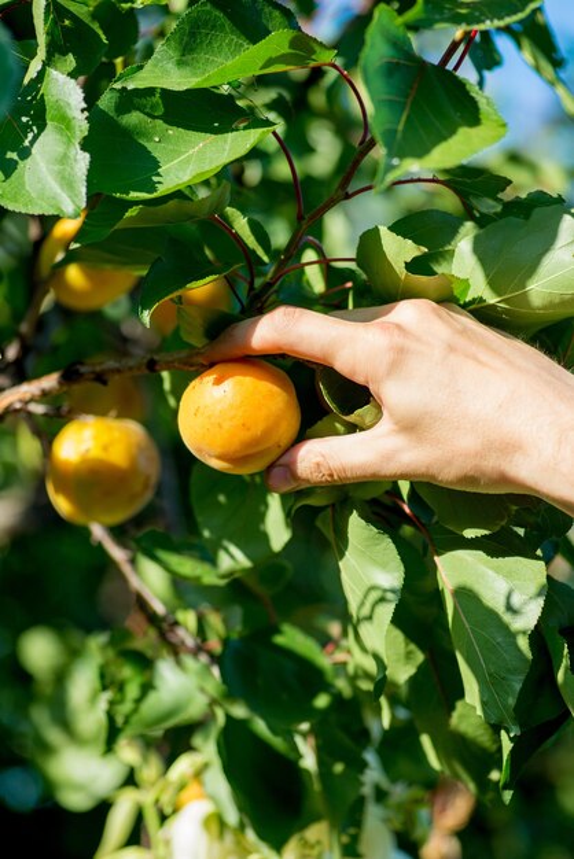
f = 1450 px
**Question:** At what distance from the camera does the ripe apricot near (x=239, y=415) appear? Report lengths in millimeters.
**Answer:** roughly 532 millimeters

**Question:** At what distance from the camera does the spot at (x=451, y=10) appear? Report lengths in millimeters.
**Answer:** roughly 459 millimeters

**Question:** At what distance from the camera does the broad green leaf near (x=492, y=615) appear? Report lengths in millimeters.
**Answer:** roughly 535 millimeters

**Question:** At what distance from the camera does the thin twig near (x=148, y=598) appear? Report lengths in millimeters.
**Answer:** roughly 729 millimeters

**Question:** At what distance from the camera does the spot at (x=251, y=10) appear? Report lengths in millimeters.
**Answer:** roughly 516 millimeters

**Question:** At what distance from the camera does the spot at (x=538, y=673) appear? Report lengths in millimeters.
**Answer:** roughly 566 millimeters

